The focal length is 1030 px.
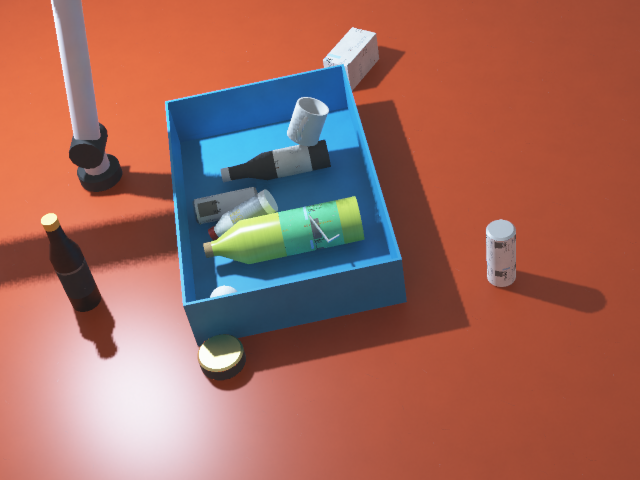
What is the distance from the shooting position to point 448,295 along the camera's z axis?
193.4 centimetres

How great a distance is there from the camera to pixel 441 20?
2.532m

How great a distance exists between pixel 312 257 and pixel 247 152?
0.365 metres

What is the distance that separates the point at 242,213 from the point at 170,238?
0.182 m

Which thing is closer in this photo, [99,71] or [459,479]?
[459,479]

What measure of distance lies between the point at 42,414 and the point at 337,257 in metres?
0.628

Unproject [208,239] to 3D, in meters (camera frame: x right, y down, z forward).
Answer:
(-0.228, -0.001, 2.118)

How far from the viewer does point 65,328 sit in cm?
200.9

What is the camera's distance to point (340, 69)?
89.39 inches

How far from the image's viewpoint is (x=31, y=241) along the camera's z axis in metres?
2.191

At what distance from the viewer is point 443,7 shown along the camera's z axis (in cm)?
256.8

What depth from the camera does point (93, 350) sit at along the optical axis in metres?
1.961

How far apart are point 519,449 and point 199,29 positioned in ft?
4.750

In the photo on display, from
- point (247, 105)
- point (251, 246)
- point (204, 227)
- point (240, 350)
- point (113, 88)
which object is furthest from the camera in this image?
point (113, 88)

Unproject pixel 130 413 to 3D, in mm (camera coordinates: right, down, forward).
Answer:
(-339, 310, 1848)

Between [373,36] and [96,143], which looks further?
[373,36]

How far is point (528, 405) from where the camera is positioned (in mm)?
1747
